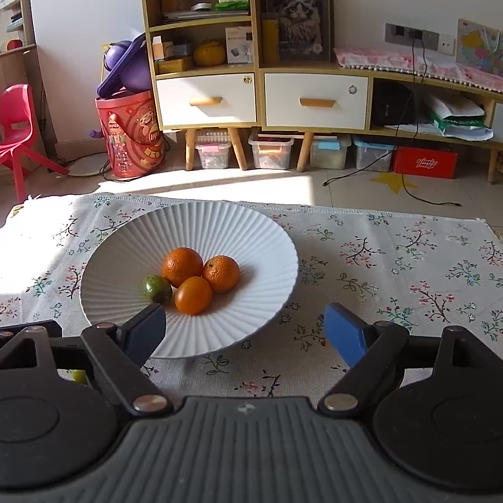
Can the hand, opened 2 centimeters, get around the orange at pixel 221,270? Nope.
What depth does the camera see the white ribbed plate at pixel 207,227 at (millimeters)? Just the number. 366
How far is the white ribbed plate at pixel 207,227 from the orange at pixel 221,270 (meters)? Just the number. 0.082
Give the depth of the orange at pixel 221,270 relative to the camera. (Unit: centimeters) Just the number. 29.8
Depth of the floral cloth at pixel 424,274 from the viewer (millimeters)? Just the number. 326
